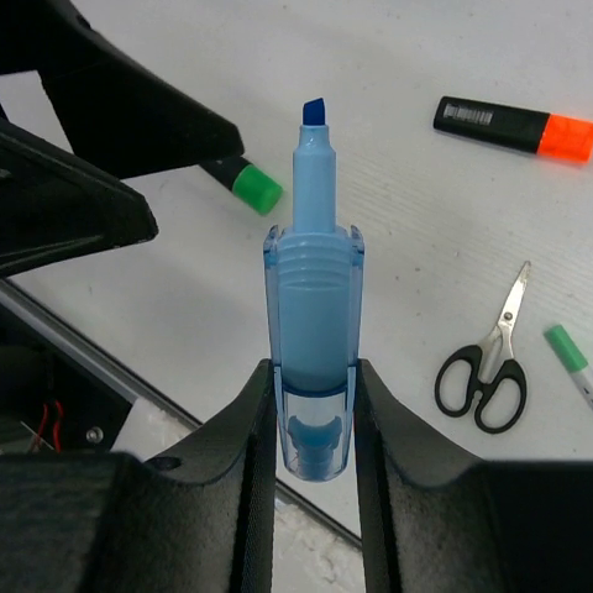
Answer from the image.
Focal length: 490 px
Estimate depth: the orange-capped highlighter.
Options: 19.8 centimetres | 12.5 centimetres | 49.5 centimetres | 31.3 centimetres
-> 31.3 centimetres
What is the true length of the blue marker, not its size in pixels?
Options: 5.9 centimetres | 10.8 centimetres | 3.3 centimetres | 19.5 centimetres
-> 10.8 centimetres
Which has the larger depth value, the blue marker or the green cap at <557, 339>?
Options: the green cap | the blue marker
-> the green cap
How broad is the blue marker?
Options: 1.2 centimetres | 5.1 centimetres | 2.5 centimetres
-> 2.5 centimetres
